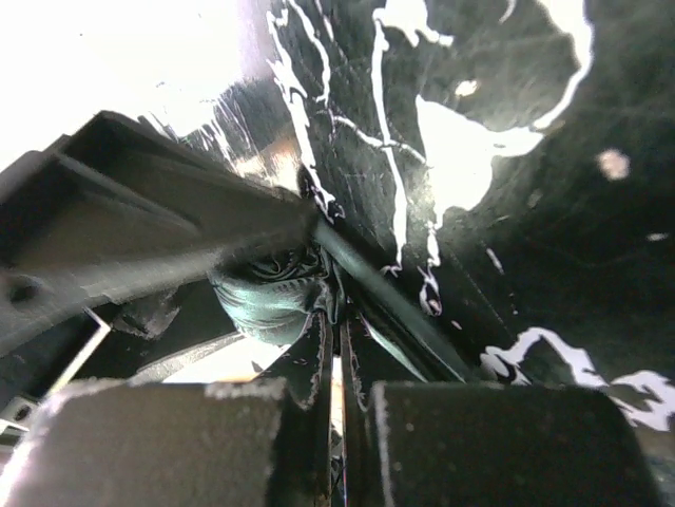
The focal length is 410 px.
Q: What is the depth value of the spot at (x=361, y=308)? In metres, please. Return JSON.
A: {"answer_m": 0.13}
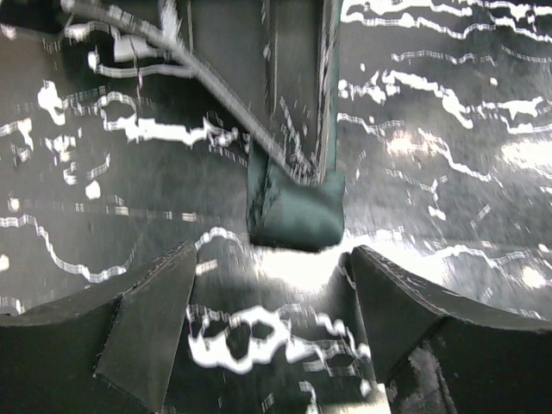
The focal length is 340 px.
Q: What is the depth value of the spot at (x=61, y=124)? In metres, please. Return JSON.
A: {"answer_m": 0.17}
